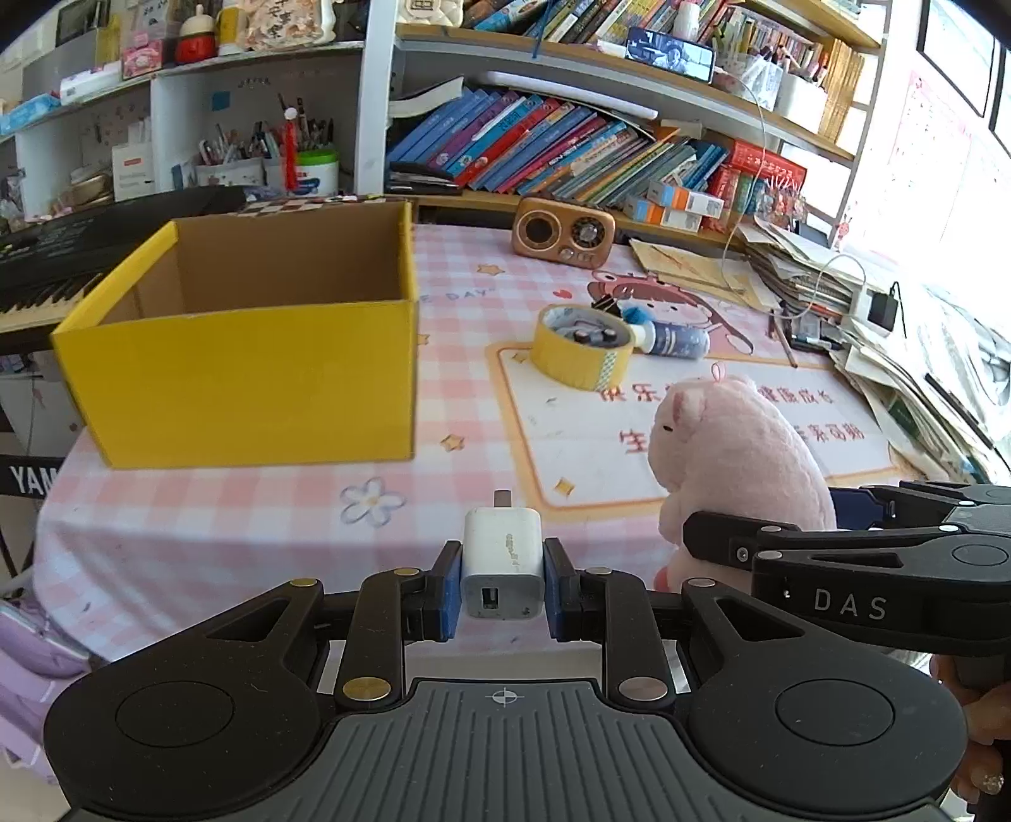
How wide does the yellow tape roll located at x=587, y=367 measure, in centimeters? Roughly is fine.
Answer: 8
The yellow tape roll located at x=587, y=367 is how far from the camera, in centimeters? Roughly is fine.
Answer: 39
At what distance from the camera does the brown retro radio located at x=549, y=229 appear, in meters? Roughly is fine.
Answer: 0.59
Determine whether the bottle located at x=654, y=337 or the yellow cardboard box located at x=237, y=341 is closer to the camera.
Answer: yellow cardboard box
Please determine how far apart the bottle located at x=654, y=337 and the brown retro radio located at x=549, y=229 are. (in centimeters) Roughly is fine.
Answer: 25
